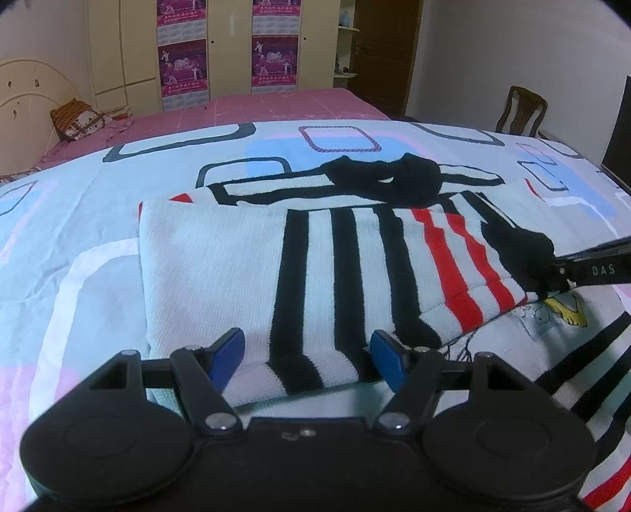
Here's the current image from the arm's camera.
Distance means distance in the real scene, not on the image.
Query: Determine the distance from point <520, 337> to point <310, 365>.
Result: ~0.144 m
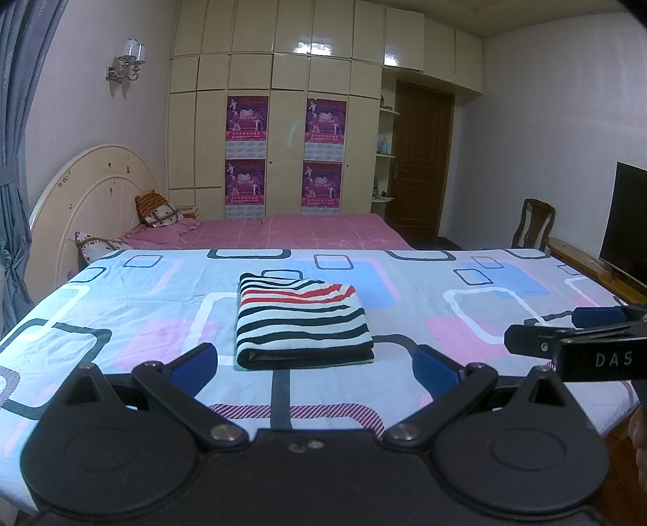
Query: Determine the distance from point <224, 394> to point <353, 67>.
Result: ~2.943 m
